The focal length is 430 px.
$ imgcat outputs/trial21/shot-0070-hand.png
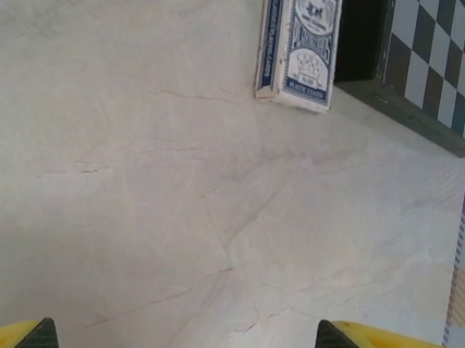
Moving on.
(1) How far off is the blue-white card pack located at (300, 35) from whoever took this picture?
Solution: 29.2 cm.
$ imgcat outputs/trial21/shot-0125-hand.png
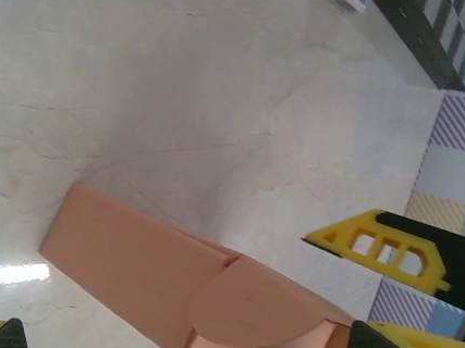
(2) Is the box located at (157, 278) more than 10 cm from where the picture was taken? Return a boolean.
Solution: True
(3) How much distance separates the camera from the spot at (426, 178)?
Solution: 78.8 cm.
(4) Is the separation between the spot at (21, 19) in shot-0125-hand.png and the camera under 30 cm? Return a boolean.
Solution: True
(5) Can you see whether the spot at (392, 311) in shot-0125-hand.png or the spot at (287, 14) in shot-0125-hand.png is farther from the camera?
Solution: The spot at (392, 311) in shot-0125-hand.png.
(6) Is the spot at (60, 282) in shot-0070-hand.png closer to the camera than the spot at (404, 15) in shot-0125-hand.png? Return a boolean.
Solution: True
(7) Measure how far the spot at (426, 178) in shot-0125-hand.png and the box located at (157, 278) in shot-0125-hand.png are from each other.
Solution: 72.0 cm.
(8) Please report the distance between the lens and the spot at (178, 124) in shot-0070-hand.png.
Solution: 24.6 cm.
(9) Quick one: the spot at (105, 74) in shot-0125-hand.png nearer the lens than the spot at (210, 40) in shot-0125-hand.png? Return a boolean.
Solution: True
